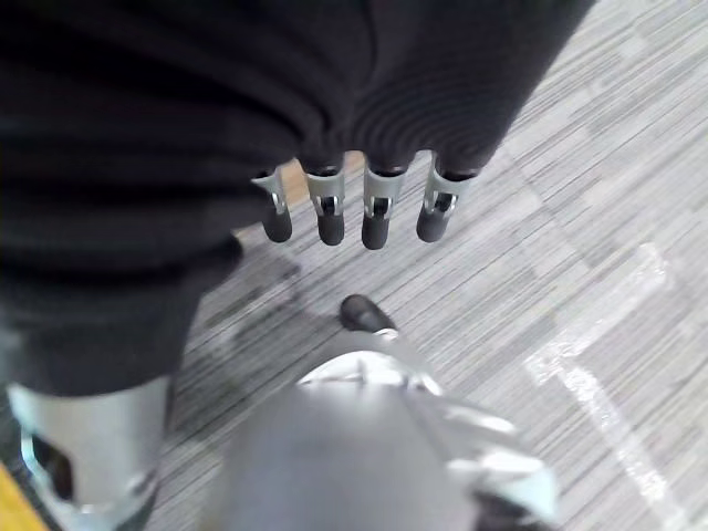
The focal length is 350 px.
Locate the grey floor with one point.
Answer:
(575, 253)

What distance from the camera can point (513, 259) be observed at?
2.079 feet

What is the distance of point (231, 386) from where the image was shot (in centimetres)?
52.5

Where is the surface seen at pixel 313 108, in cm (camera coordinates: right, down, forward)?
(-0.5, -3.5, 7.0)

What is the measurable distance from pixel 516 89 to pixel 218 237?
0.072 m

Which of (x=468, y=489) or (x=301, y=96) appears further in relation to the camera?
(x=468, y=489)

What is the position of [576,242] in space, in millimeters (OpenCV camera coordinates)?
(440, -74, 646)

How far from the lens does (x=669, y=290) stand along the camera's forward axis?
25.70 inches

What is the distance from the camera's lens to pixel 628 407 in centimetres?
62.6

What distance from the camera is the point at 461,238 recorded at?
62.8 centimetres

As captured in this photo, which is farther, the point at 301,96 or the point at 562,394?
the point at 562,394

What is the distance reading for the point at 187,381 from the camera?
0.522m

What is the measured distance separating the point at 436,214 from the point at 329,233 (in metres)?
0.077

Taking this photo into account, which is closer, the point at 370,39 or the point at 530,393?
the point at 370,39

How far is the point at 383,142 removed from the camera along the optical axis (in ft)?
0.314

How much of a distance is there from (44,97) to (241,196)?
0.110 ft

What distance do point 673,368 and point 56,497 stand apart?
884mm

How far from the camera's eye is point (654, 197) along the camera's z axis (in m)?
0.669
